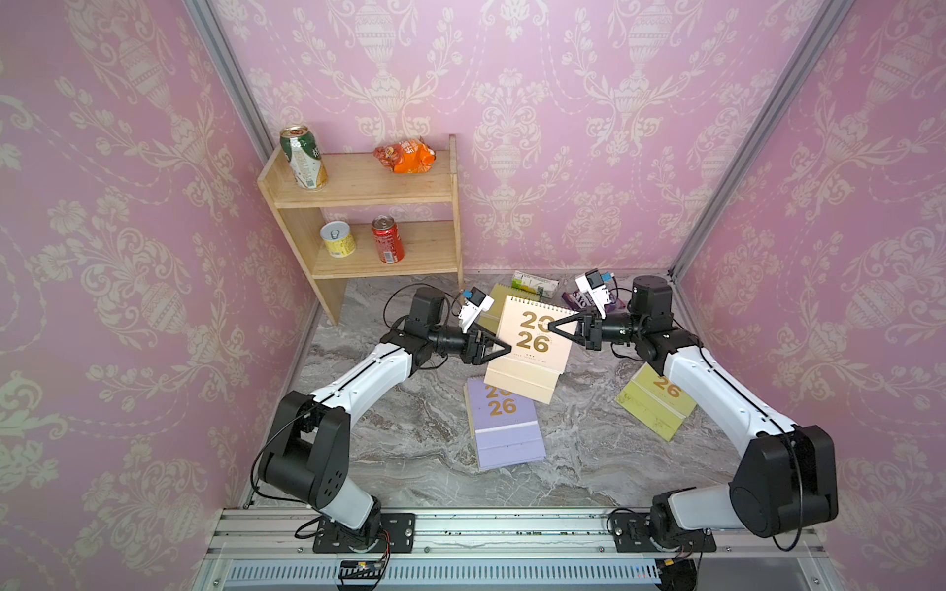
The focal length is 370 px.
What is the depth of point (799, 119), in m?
0.790
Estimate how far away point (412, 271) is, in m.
0.943
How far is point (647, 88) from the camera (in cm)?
82.4
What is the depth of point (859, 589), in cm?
67.1
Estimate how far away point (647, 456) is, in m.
0.853
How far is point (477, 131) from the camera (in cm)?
89.9
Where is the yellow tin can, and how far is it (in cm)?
(337, 236), 93.8 cm
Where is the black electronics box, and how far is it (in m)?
(348, 569), 0.746 m
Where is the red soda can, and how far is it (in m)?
(388, 238), 0.883 m
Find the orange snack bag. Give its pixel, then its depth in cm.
(416, 156), 78.2 cm
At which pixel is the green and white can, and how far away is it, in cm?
(299, 145), 71.2 cm
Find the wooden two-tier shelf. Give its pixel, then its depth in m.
(353, 180), 0.821 m
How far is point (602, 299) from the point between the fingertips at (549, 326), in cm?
11.7
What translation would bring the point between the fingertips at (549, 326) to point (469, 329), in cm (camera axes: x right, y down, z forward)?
-16.2, 0.4, -1.0
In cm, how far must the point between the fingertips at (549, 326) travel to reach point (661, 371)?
22.2
